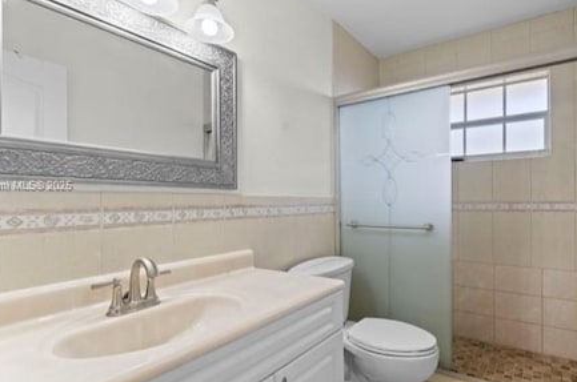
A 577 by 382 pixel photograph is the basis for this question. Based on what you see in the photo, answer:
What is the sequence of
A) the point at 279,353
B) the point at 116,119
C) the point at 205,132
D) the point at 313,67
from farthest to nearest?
the point at 313,67, the point at 205,132, the point at 116,119, the point at 279,353

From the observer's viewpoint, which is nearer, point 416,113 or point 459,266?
point 416,113

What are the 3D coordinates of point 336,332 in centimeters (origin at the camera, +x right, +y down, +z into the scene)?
(19, 53, 124)

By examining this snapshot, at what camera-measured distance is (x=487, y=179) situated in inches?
88.3

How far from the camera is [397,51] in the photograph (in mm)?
2660

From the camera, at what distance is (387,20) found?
221 centimetres

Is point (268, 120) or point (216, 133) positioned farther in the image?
point (268, 120)

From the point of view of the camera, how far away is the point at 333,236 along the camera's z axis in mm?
2189

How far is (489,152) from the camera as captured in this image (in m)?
2.27

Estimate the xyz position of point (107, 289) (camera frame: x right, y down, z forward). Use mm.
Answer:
(-555, 308, 1132)

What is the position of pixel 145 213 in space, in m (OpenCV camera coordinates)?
(-0.49, 0.08, 1.26)

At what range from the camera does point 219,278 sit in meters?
1.40

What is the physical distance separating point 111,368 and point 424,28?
2558mm

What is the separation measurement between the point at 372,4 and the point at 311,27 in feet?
1.38

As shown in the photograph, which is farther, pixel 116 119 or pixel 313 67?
pixel 313 67

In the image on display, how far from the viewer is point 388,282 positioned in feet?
6.67

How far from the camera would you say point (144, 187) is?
1249 millimetres

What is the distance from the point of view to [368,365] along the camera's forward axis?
155cm

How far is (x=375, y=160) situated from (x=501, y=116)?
1062mm

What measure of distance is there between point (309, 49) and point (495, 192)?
162cm

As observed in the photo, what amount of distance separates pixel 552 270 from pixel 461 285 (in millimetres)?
611

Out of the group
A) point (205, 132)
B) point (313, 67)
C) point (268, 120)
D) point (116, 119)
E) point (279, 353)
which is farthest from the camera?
point (313, 67)

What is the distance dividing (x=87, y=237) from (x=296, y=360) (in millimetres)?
753
